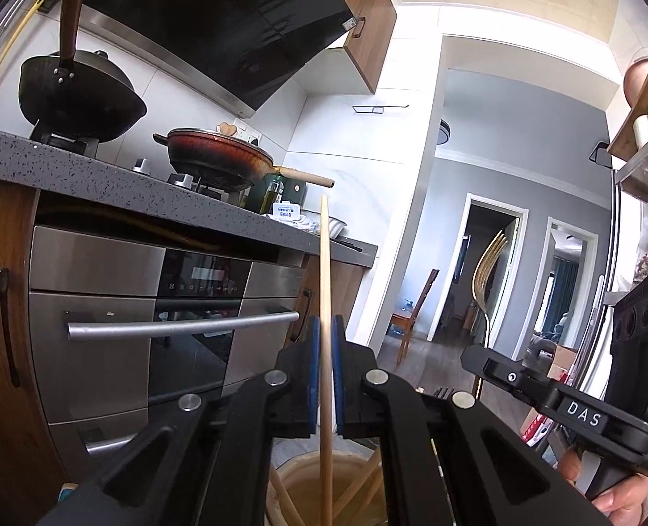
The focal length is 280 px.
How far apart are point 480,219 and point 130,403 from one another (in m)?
4.757

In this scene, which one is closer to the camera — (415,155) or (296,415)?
(296,415)

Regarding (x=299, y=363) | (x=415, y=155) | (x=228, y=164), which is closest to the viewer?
(x=299, y=363)

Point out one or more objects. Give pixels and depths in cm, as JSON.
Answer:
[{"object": "wooden holder", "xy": [309, 478], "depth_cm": 12.0}]

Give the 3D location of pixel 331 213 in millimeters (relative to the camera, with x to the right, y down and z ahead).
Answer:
(31, -214, 1178)

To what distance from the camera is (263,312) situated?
589mm

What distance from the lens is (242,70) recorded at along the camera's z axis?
78.8cm

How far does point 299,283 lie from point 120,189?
0.497 m

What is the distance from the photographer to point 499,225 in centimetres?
389.7

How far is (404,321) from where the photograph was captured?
221.3 centimetres

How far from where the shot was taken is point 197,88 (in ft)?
2.522

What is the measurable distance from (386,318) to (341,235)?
1.408 ft

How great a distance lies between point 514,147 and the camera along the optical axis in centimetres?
254.0

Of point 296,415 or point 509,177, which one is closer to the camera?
point 296,415

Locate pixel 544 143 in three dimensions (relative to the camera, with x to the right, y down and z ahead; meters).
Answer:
(2.489, -1.330, 2.135)

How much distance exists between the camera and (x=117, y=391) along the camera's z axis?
0.304m

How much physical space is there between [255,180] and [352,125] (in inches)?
26.67

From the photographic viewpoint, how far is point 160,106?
27.39 inches
